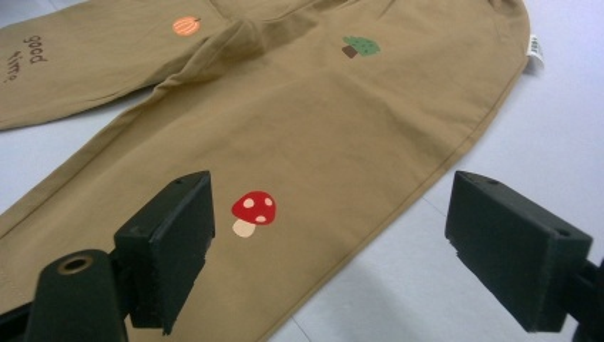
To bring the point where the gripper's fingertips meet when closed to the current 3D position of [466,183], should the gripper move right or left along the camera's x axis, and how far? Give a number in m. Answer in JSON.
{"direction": "right", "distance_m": 0.039}

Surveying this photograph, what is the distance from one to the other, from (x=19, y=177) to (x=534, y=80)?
35.2 cm

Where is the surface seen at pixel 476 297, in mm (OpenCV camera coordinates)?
(81, 59, 143)

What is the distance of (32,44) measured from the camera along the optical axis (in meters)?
0.26

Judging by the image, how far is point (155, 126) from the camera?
20.4 cm

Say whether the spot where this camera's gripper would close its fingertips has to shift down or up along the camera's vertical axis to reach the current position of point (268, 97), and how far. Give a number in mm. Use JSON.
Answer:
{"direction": "up", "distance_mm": 56}

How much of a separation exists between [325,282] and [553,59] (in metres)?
0.25

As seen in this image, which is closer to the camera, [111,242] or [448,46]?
[111,242]

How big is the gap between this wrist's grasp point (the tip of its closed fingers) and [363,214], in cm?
6.5

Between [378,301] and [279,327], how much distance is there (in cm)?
4.7

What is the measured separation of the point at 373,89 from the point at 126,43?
213mm

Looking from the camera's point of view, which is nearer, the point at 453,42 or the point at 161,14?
the point at 453,42

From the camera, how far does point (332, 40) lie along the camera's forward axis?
0.25 meters

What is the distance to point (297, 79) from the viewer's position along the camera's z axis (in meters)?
0.22

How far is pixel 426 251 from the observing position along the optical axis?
0.16 metres

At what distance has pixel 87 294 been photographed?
0.05m

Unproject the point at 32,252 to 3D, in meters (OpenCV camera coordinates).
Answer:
(-0.140, 0.043, 0.159)

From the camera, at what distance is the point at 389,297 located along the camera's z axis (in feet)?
0.47

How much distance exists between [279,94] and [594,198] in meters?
0.19

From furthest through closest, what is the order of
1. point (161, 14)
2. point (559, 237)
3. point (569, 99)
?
point (161, 14) > point (569, 99) > point (559, 237)

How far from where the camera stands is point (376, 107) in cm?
21.4

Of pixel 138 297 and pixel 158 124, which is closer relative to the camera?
pixel 138 297

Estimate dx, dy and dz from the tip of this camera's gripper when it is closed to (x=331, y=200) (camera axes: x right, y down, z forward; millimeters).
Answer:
(8, 10, 62)

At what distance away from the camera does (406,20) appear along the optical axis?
0.28 meters

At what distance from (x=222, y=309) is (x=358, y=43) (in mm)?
212

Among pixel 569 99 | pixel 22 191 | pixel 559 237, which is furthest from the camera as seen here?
pixel 569 99

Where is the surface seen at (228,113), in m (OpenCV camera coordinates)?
(-0.048, -0.037, 0.203)
